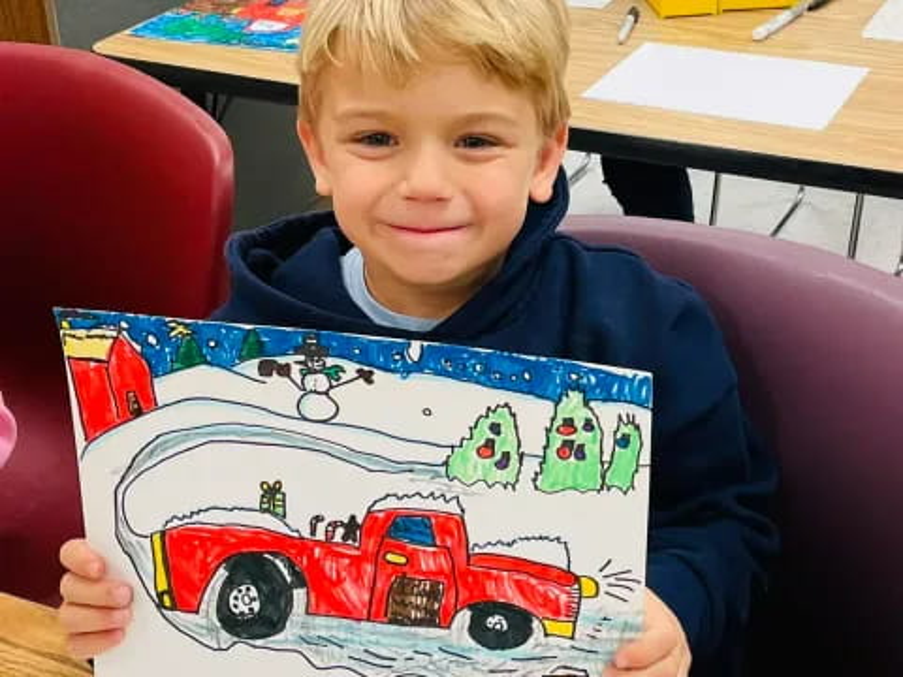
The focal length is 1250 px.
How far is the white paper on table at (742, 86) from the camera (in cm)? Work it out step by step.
Edge pixels: (607, 72), (849, 99)
Actual size ≈ 31.8 cm
Apparent size = √((849 − 607)² + (99 − 72)²) = 244 px
Distance from the camera = focal length × actual size ÷ apparent size = 1250 × 31.8 ÷ 244 = 162.9 cm
